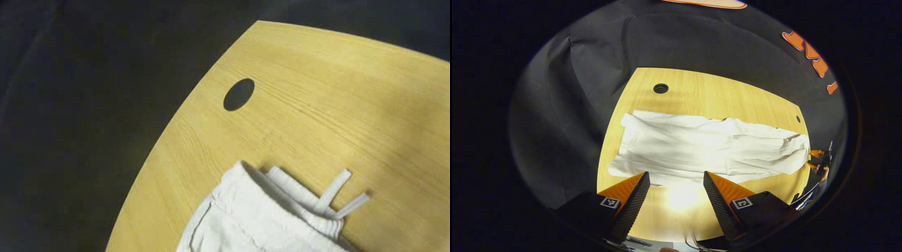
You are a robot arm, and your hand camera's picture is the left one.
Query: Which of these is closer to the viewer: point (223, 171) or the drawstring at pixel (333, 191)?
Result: drawstring at pixel (333, 191)
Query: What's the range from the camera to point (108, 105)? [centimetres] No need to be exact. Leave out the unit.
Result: 41
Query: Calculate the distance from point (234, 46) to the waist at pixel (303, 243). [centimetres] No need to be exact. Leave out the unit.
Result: 40
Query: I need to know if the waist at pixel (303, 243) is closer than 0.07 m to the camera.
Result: no
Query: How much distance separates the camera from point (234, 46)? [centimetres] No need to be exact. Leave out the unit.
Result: 46
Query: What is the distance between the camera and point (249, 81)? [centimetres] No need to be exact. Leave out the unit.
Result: 36
